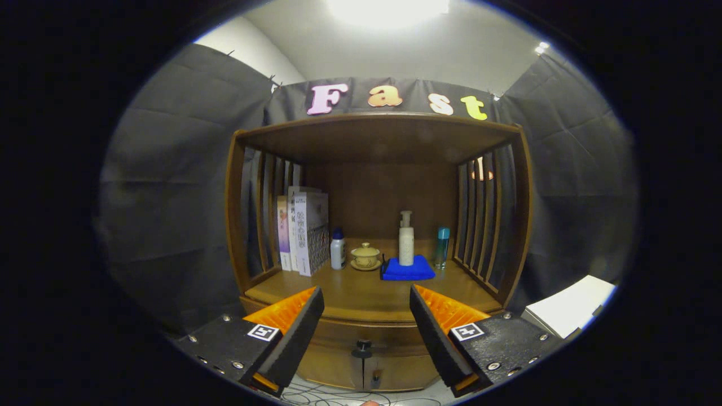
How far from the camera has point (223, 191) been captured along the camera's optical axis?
0.757 metres

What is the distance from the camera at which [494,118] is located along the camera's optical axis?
1037 millimetres

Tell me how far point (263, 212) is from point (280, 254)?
14.5 cm

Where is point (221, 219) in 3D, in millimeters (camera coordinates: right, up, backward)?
(-741, -54, -733)

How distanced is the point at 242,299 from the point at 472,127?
582mm

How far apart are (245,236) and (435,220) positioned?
3.026ft

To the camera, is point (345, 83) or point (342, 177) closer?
point (342, 177)

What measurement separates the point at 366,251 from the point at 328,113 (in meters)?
1.122

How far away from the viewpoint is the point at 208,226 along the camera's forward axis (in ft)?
2.155

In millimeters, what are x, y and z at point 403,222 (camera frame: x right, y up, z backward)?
(107, -40, -524)

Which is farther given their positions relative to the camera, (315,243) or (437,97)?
(437,97)

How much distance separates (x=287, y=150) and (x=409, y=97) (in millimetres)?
1171

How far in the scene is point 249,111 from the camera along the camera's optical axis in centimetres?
90.0

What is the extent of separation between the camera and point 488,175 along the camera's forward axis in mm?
355

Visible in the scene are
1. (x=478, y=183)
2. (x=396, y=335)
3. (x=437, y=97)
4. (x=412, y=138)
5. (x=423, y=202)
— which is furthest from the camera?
(x=437, y=97)

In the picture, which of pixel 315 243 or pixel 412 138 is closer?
pixel 412 138

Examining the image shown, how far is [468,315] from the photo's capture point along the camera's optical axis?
0.082 meters

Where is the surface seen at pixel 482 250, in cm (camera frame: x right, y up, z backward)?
(27.6, -10.8, -36.8)

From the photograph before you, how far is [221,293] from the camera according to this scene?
2.115 feet

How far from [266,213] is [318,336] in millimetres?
355

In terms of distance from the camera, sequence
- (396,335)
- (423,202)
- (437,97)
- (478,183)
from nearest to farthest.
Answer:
(396,335)
(478,183)
(423,202)
(437,97)

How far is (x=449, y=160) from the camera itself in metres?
0.491

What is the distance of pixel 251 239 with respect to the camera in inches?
34.26
